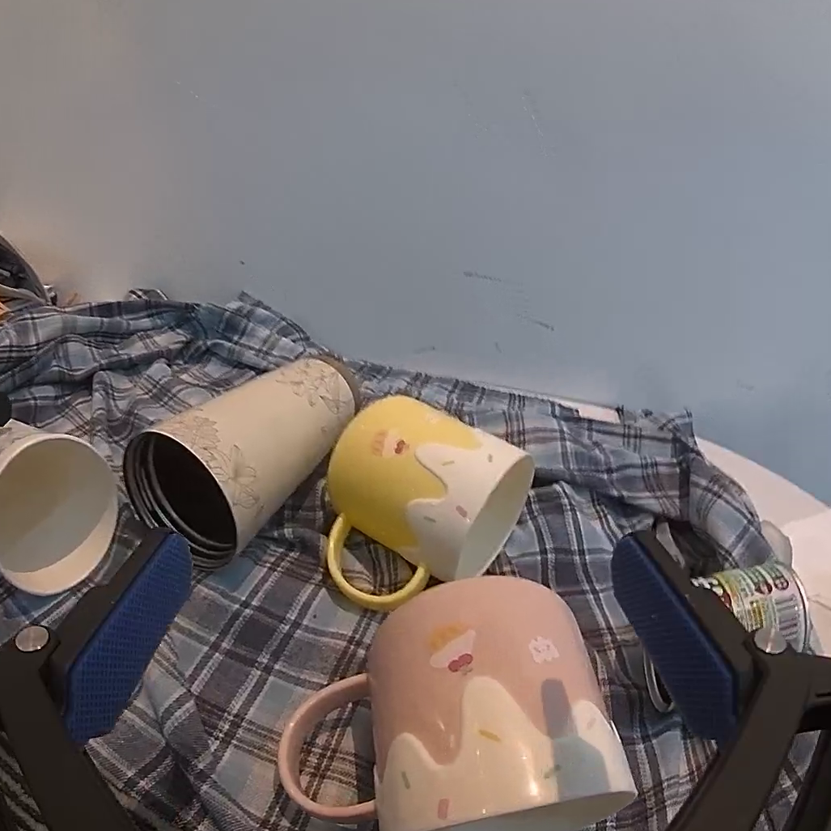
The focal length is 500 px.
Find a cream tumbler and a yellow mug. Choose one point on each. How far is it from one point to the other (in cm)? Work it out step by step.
Cream tumbler: at (239, 455), depth ≈ 23.8 cm
Yellow mug: at (426, 488), depth ≈ 23.6 cm
Offset in the image plane ≈ 9.3 cm
Depth offset = 23.8 − 23.6 = 0.2 cm
Total distance = √(offset in the image plane² + depth offset²) = √(9.3² + 0.2²) = 9.3 cm
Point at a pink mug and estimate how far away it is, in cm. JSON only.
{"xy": [482, 714], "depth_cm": 11.7}
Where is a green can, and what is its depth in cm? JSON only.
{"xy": [757, 593], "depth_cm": 16.5}
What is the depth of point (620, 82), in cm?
36.8
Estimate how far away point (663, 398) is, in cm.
48.7
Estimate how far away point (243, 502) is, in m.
0.230
